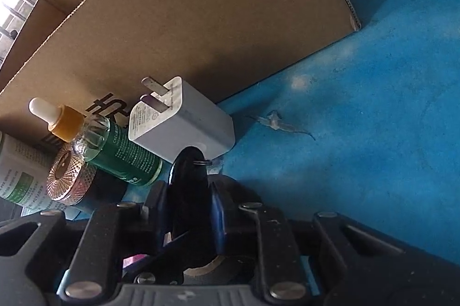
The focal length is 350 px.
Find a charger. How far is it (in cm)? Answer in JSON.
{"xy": [175, 118], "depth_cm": 19.1}
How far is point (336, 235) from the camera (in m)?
0.076
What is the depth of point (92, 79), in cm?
22.8
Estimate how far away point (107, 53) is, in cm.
20.7
